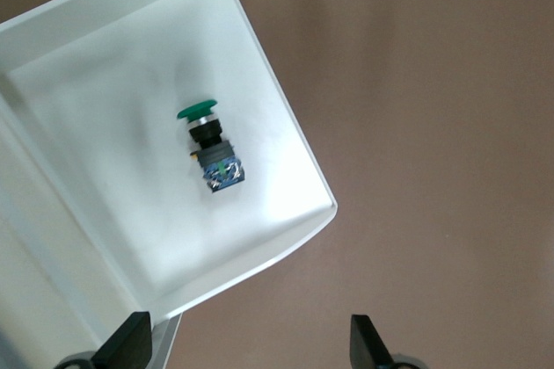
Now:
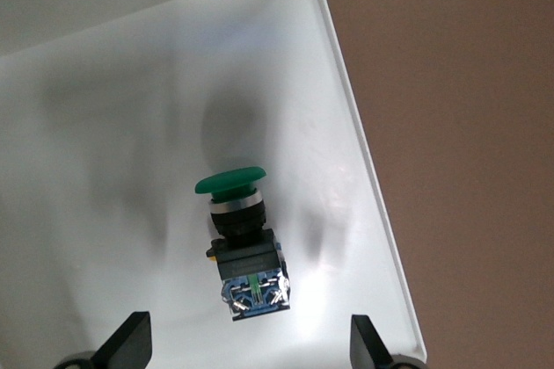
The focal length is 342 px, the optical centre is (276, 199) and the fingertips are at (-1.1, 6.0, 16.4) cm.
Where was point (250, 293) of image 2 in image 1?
[219, 174]
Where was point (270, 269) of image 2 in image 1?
[229, 156]
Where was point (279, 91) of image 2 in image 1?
[217, 54]
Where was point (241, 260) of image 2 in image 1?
[211, 153]
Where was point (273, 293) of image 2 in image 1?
[233, 173]
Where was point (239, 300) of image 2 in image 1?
[214, 179]
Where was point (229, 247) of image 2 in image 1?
[203, 147]
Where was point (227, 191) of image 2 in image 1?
[196, 114]
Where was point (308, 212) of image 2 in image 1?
[247, 126]
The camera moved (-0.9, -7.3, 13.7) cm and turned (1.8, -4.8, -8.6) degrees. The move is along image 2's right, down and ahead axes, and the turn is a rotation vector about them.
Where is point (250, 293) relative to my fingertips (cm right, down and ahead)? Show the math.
In image 1: (219, 174)
Lens distortion: small
Without the rotation = (219, 174) rotated by (-1.8, 4.8, 8.6) degrees = (252, 179)
Parallax in y = 179 − 293 = -114 px
Pixels from centre = 179 − 199 = -20 px
Depth = (focal length × move down − pixels from centre × move ahead) ÷ parallax = (342 × (-7.3) − (-20) × 13.7) ÷ (-114) = (-2496.6 − (-274)) ÷ (-114) = -2222.6 ÷ (-114) = 19.5 cm
Right of the camera = (x − centre x) × depth ÷ focal length = (250 − 276) × 19.5 ÷ 342 = -1.5 cm
Down from the camera = (y − centre y) × depth ÷ focal length = (293 − 199) × 19.5 ÷ 342 = 5.4 cm
Offset = (right, down, depth) − fingertips = (-1.5, 5.4, 19.5) − (-1.1, 6.0, 16.4) = (-0.4, -0.6, 3.1) cm
If I closed now, would that point be between the fingertips? no
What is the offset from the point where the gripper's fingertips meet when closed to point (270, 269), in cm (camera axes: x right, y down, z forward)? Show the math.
In image 1: (229, 156)
Lens distortion: small
Without the rotation = (229, 156) rotated by (-1.8, 4.8, 8.6) degrees = (264, 163)
Parallax in y = 163 − 269 = -106 px
Pixels from centre = 163 − 199 = -36 px
Depth = (focal length × move down − pixels from centre × move ahead) ÷ parallax = (342 × (-7.3) − (-36) × 13.7) ÷ (-106) = (-2496.6 − (-493.2)) ÷ (-106) = -2003.4 ÷ (-106) = 18.9 cm
Right of the camera = (x − centre x) × depth ÷ focal length = (270 − 276) × 18.9 ÷ 342 = -0.3 cm
Down from the camera = (y − centre y) × depth ÷ focal length = (269 − 199) × 18.9 ÷ 342 = 3.9 cm
Offset = (right, down, depth) − fingertips = (-0.3, 3.9, 18.9) − (-1.1, 6.0, 16.4) = (0.8, -2.1, 2.5) cm
If I closed now, would that point be between the fingertips? no
